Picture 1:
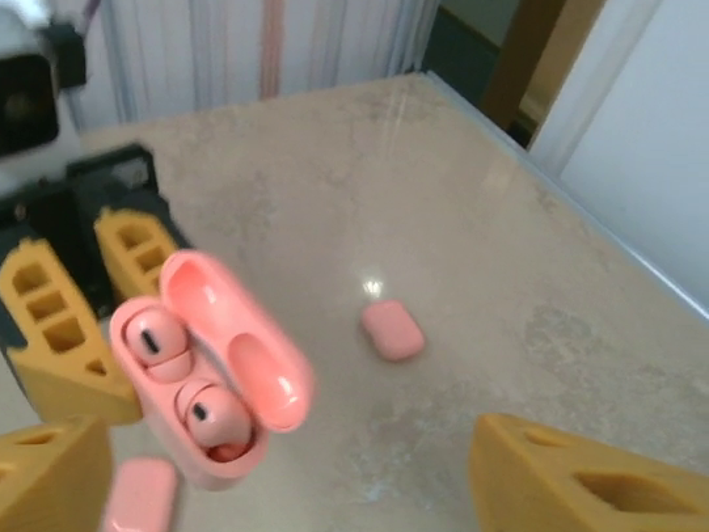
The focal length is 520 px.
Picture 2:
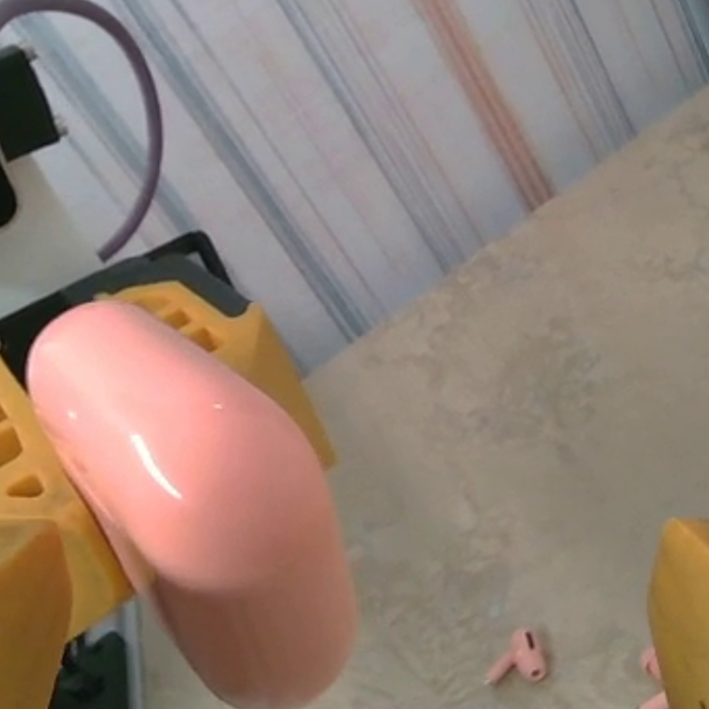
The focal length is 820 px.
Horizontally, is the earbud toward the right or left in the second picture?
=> right
